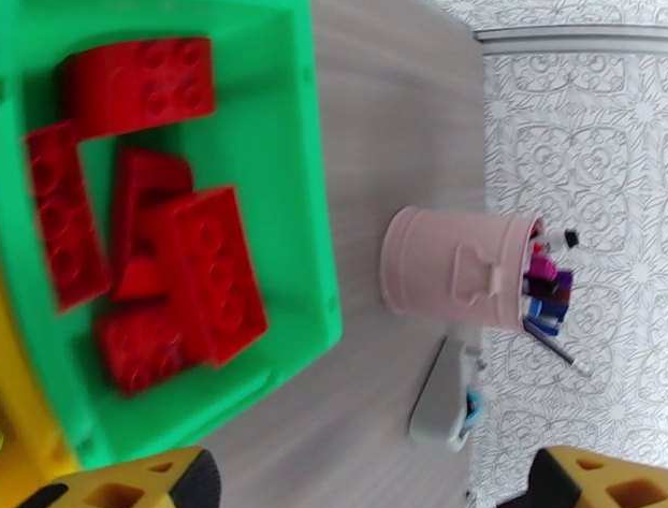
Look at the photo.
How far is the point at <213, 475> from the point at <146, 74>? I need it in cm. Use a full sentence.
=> distance from the point at <213, 475> to the point at <146, 74> is roughly 12.8 cm
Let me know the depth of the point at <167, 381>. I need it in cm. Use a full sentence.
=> The picture puts the point at <167, 381> at a depth of 18.5 cm.
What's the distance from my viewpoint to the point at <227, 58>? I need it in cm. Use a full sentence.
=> The distance from the camera to the point at <227, 58> is 16.2 cm.
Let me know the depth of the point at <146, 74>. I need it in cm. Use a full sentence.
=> The point at <146, 74> sits 13.8 cm from the camera.
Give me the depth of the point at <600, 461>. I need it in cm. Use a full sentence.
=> In this image, the depth of the point at <600, 461> is roughly 7.2 cm.
